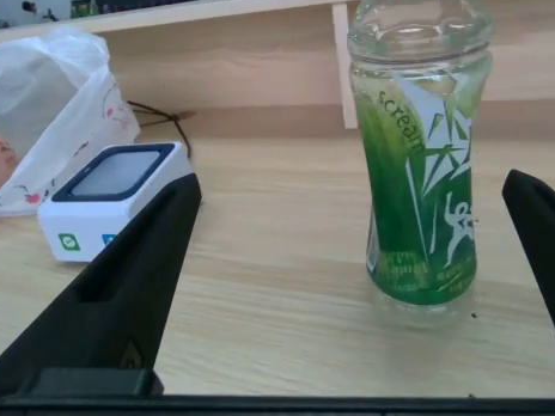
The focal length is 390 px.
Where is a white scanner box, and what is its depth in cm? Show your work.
Location: (111, 201)
Edges: (50, 245), (170, 142)
Size in pixels = √((170 − 50)² + (245 − 142)²) = 158 px
True size ≈ 13.9 cm
Distance = focal length × true size / size in pixels = 390 × 13.9 / 158 = 34.3 cm
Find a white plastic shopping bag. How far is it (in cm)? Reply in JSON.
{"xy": [48, 74], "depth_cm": 58.9}
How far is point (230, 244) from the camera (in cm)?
35.4
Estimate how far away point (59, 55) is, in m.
0.51
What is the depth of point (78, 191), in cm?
34.8
